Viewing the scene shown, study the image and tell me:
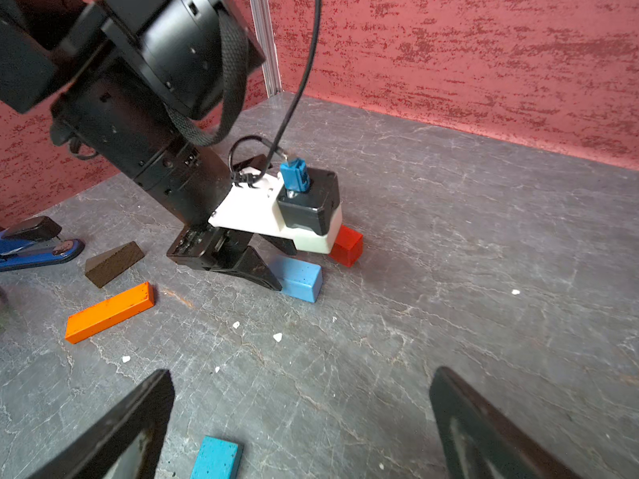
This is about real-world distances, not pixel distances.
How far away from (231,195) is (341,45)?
56.3cm

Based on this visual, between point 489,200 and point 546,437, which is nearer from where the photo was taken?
point 546,437

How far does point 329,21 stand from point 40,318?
2.322ft

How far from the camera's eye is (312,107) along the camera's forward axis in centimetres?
64.9

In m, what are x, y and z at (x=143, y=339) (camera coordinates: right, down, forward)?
(-0.191, 0.101, 0.277)

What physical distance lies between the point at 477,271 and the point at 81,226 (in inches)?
22.91

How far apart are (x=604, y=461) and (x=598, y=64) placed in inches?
17.05

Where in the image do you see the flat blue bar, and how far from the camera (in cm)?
[215,458], 19.5 cm

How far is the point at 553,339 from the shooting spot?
255 millimetres

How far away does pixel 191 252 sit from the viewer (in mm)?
198

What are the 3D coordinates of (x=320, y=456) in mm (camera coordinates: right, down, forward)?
(-1, 152, 206)

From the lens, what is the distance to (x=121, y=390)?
24.3 centimetres

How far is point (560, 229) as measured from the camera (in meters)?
0.337

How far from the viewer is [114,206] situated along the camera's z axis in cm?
44.8

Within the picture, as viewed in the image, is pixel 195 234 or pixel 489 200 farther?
pixel 489 200

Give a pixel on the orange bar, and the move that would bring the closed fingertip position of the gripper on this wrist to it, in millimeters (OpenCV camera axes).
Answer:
(109, 311), offset (-231, 27, 190)

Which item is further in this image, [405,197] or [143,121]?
[405,197]

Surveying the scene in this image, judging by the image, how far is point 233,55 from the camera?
0.141 meters

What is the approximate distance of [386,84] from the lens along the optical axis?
0.584m
